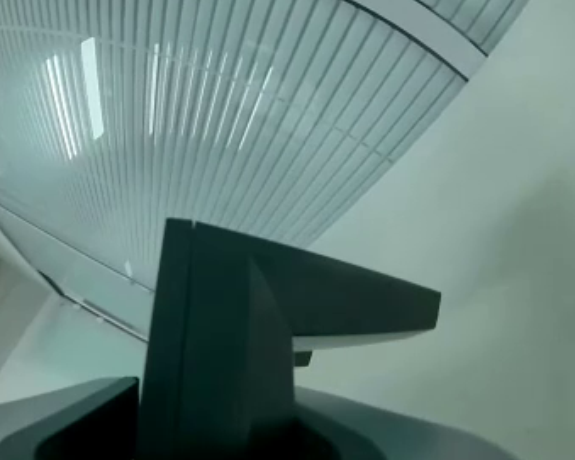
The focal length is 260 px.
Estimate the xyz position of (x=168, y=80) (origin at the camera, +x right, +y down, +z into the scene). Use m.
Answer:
(-0.169, -0.242, 0.348)

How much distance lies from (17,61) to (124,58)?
29.5cm

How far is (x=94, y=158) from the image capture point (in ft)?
1.59

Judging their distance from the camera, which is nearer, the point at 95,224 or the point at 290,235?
the point at 290,235

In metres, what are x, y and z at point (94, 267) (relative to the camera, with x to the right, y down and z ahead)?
(-0.909, 0.167, 0.978)

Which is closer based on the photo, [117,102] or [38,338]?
[117,102]

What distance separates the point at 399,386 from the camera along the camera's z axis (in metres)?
0.18

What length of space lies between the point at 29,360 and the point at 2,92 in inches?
115.84

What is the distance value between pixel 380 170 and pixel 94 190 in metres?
0.68

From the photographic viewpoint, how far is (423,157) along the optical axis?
0.29m

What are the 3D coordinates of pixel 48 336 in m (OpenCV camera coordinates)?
(-2.523, 1.160, 1.816)

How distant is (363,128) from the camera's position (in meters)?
0.37

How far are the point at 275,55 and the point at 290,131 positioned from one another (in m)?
0.11

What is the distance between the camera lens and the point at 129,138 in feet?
1.43

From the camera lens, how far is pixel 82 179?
0.54 metres

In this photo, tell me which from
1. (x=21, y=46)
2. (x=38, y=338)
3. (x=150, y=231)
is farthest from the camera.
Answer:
(x=38, y=338)

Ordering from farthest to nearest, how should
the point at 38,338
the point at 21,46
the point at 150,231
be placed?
the point at 38,338, the point at 150,231, the point at 21,46

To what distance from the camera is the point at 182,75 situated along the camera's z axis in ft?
1.13

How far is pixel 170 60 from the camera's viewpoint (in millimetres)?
326

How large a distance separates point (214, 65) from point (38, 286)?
333.4cm

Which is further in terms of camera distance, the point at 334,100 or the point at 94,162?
the point at 94,162

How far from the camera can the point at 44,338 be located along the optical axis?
178.8cm

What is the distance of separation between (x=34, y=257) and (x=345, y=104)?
2.08m
